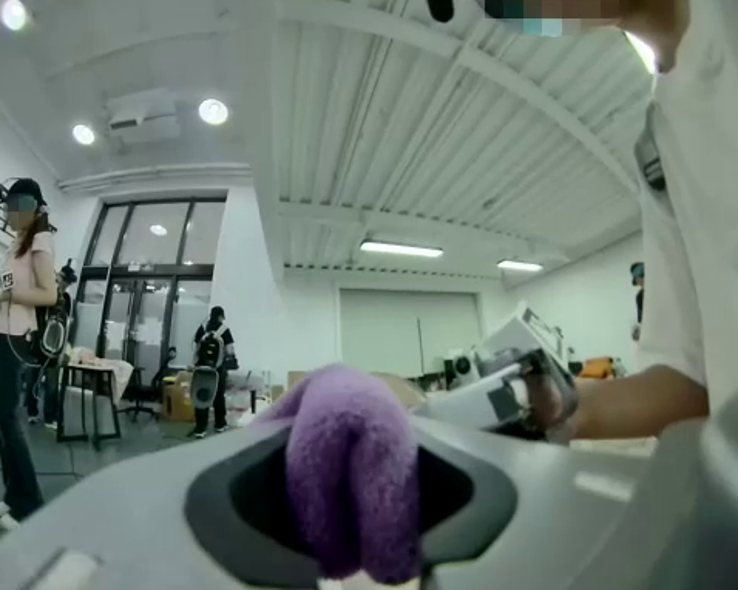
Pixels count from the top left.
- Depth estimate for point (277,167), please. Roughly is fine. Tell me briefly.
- In this image, the depth of point (277,167) is roughly 1.8 m.
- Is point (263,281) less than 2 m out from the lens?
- No.
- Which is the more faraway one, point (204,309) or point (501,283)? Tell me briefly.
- Checking point (204,309) against point (501,283), the farther from the camera turns out to be point (501,283).
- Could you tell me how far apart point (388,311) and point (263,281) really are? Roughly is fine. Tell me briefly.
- The direct distance between point (388,311) and point (263,281) works out to 2.6 m.
